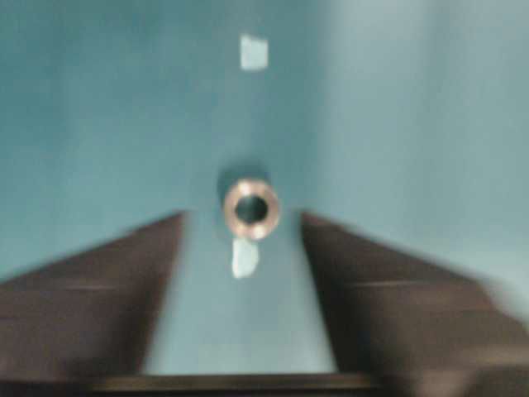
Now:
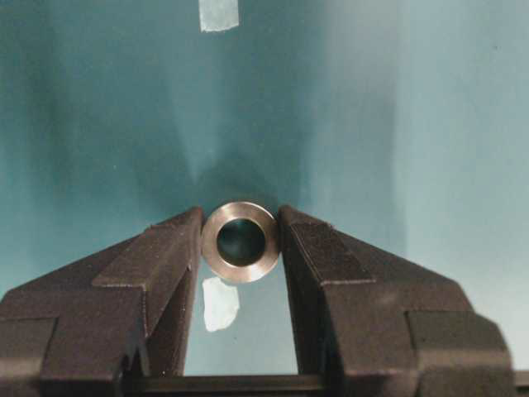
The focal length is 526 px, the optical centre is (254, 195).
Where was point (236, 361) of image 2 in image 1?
[255, 301]
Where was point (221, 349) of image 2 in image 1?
[245, 292]
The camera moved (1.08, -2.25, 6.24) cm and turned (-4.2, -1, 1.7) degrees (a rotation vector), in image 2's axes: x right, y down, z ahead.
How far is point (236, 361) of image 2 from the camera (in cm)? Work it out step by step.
Same point in image 1: (255, 301)
Lens distortion: small
With the camera's turn undone = (255, 301) rotated by (4.2, 1, -1.7) degrees = (267, 261)
Disparity in y = 261 - 361 = -100 px
Pixels from centre = 261 - 195 = 66 px
Depth = (focal length · move down - pixels from centre · move ahead) / disparity = (526 · (-2.25) - 66 · 6.24) / (-100) = (-1183.5 - 411.84) / (-100) = -1595.34 / (-100) = 16.0 cm
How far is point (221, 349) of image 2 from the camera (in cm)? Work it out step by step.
Same point in image 1: (245, 292)
Lens distortion: small
With the camera's turn undone = (245, 292) rotated by (4.2, 1, -1.7) degrees = (257, 253)
Disparity in y = 253 - 349 = -96 px
Pixels from centre = 253 - 195 = 58 px
Depth = (focal length · move down - pixels from centre · move ahead) / disparity = (526 · (-2.25) - 58 · 6.24) / (-96) = (-1183.5 - 361.92) / (-96) = -1545.42 / (-96) = 16.1 cm
